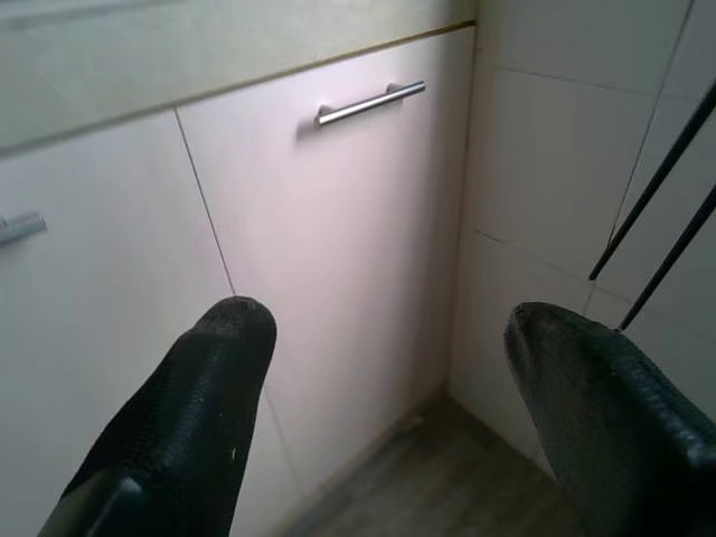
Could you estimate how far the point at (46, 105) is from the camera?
around 290mm
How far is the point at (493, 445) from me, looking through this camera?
around 892mm
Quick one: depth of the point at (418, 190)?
around 579mm
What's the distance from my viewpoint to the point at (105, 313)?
around 383mm
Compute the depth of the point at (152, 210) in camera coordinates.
around 372mm
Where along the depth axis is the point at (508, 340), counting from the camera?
around 103mm
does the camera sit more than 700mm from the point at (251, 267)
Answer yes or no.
no
